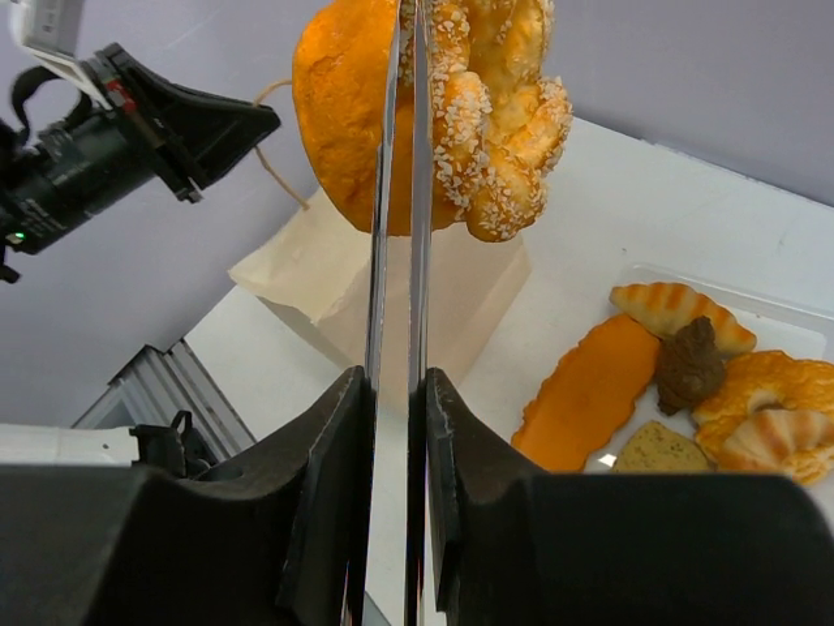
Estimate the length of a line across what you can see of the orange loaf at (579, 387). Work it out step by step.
Real size ~ 9.1 cm
Edge pixels: (555, 369), (625, 422)
Size in the image = sqrt((625 - 555)**2 + (422 - 369)**2) = 88 px
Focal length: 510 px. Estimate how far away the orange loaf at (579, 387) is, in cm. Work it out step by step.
Distance from the camera = focal length * real size / size in the image = 510 * 9.1 / 88 = 52.7 cm
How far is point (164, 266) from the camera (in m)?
0.859
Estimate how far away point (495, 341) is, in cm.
68.0
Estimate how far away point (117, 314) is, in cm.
84.8
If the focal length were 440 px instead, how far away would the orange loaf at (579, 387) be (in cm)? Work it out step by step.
Distance from the camera = focal length * real size / size in the image = 440 * 9.1 / 88 = 45.5 cm
